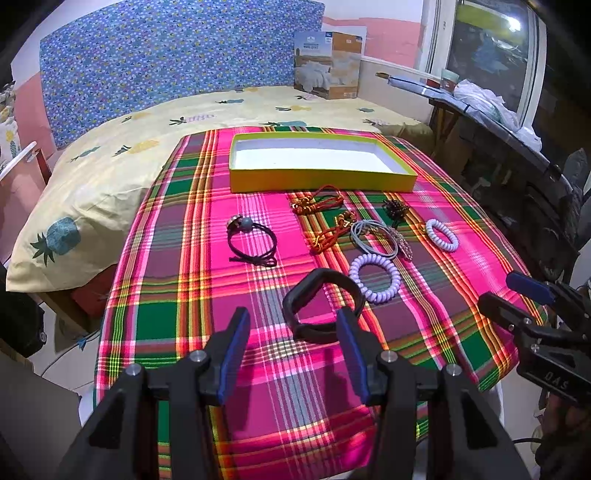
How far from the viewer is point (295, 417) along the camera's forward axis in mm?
119

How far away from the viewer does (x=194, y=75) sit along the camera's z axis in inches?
38.46

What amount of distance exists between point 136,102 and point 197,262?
54.71 inches

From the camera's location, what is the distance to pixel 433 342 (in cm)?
15.7

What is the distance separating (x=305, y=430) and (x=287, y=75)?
188.8 cm

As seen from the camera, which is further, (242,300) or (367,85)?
(367,85)

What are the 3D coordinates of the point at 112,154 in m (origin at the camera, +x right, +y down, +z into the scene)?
(-0.617, -0.340, 0.540)

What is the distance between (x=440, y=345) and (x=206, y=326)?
0.195 meters

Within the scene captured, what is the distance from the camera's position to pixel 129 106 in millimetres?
855

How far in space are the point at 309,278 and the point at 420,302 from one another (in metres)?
0.110

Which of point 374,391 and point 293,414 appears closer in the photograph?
point 374,391

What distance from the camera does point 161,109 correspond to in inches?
35.40

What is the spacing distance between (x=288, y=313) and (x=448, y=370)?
118 millimetres

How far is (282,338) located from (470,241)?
0.983 feet

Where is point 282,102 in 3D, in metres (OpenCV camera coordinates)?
(-0.052, -0.824, 1.036)

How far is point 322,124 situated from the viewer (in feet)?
2.478

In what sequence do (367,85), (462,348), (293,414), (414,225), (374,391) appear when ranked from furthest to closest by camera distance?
(367,85), (414,225), (462,348), (293,414), (374,391)

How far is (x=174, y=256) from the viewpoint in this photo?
200 millimetres

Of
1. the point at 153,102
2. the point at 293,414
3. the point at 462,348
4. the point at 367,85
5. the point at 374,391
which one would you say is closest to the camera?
the point at 374,391

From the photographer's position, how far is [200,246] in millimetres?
212

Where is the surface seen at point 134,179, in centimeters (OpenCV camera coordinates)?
(-38.0, -17.9, 43.0)

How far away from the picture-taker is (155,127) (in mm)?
717

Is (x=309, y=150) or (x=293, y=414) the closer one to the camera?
(x=293, y=414)
